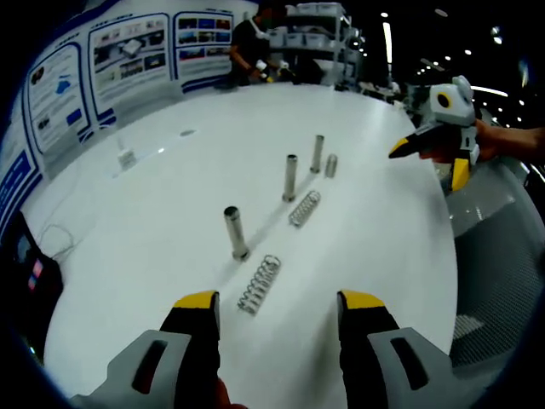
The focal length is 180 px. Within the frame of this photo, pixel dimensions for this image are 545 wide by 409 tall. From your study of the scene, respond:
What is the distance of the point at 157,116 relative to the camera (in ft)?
2.008

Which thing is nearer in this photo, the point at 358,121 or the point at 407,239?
the point at 407,239

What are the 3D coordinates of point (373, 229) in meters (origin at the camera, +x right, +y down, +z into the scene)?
(0.115, 0.024, 0.190)

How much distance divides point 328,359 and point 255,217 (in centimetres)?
15.9

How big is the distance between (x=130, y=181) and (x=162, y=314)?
10.21 inches

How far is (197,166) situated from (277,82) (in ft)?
5.002

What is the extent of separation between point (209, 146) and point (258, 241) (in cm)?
24.9

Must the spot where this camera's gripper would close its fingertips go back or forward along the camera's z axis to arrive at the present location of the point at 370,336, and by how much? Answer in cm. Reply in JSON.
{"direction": "back", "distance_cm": 6.0}

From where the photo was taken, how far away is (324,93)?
0.958 meters

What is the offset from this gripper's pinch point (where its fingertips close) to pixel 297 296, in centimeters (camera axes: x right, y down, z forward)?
(1.5, 1.5, 2.2)

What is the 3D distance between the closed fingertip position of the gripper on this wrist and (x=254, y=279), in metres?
0.038

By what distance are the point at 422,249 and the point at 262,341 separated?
0.208 metres

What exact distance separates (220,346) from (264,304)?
0.168 ft

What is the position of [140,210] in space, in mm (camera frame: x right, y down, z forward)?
(-188, 2, 202)

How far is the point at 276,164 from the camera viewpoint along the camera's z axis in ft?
0.917

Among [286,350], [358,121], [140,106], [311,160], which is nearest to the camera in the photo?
[286,350]

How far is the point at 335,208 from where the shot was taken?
0.213 m

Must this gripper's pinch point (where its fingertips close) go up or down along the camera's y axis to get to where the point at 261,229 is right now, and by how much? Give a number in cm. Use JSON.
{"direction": "up", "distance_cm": 3.7}

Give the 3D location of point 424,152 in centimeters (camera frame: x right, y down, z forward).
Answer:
(25.6, -9.7, 22.0)

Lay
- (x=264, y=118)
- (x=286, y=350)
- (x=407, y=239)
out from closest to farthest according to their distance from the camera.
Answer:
(x=286, y=350), (x=407, y=239), (x=264, y=118)

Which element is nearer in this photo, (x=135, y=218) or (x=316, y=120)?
(x=135, y=218)

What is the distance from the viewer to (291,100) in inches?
27.01

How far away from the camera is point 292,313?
0.127 meters

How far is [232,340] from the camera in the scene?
109 mm

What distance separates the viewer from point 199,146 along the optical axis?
330 millimetres

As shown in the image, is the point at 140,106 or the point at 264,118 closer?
the point at 264,118

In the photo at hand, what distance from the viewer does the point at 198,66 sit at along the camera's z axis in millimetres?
1591
